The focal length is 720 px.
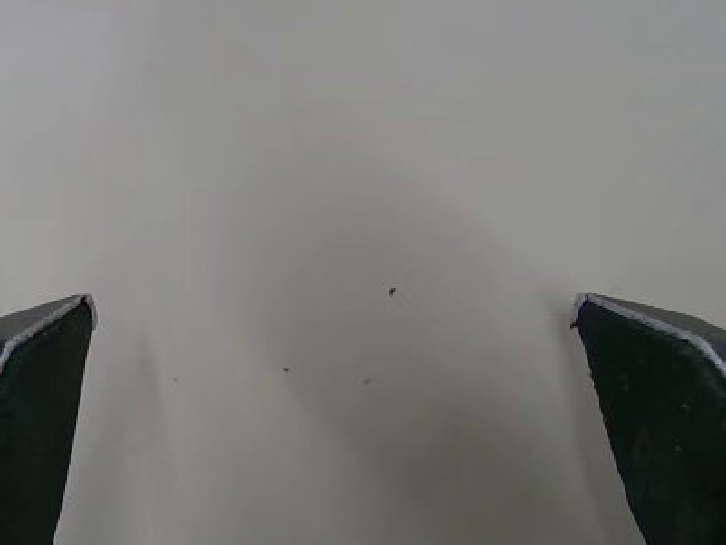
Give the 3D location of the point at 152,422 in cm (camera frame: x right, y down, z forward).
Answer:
(-3.6, 2.6, 11.9)

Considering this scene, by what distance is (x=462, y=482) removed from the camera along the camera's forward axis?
10.4cm

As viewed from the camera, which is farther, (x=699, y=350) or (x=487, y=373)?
(x=487, y=373)

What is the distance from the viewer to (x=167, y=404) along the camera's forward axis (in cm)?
12.0

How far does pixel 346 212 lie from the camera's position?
0.438 feet

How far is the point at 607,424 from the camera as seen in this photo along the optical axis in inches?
3.91

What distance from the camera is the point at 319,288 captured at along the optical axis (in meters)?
0.126

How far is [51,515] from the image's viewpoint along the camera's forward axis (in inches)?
3.07

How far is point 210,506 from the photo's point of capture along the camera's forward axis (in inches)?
4.31

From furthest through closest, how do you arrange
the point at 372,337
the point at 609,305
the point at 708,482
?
the point at 372,337 → the point at 609,305 → the point at 708,482

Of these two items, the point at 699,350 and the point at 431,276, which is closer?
the point at 699,350

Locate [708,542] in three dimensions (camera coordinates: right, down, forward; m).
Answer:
(0.034, 0.027, 0.074)

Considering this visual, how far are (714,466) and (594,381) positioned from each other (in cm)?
3.1

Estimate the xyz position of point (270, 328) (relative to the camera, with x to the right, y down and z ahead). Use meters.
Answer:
(-0.016, 0.010, 0.124)

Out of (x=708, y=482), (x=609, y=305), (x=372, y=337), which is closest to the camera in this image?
(x=708, y=482)

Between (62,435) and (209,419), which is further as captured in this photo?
(209,419)

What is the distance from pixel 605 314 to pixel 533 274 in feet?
0.078

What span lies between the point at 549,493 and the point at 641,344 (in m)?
0.027

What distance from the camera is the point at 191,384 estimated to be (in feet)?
0.399

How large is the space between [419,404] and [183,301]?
4.8cm

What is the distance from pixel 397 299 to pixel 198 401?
0.038 meters

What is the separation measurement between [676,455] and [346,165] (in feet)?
0.265

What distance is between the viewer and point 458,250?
0.409ft
